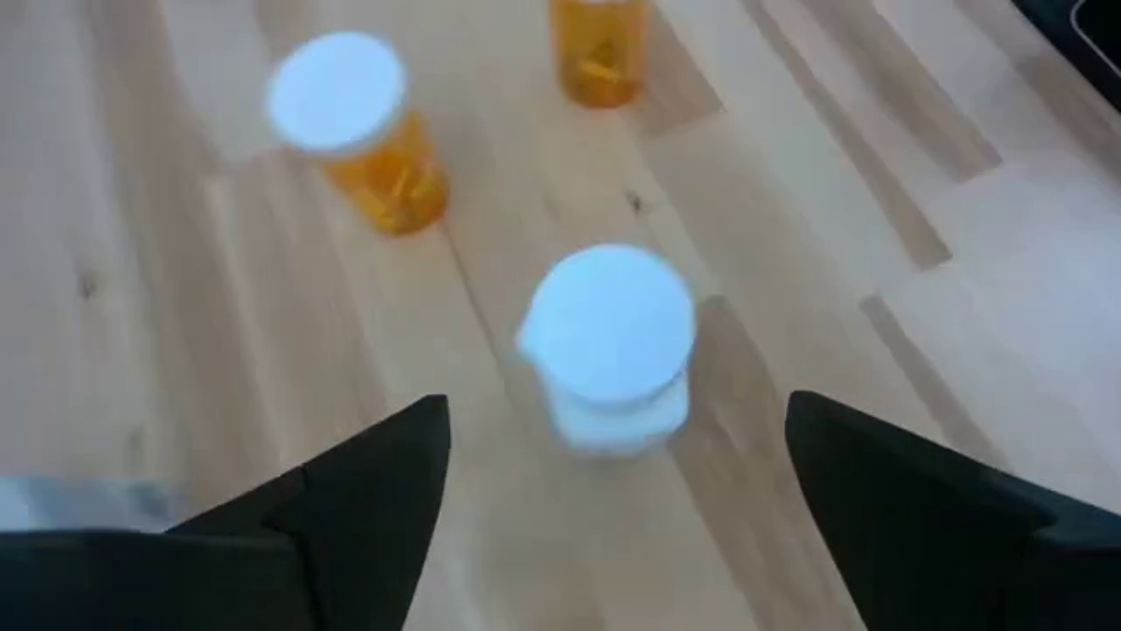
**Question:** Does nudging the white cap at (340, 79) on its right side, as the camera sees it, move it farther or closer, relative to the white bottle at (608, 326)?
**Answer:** farther

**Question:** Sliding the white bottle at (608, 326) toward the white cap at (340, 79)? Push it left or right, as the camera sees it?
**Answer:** left

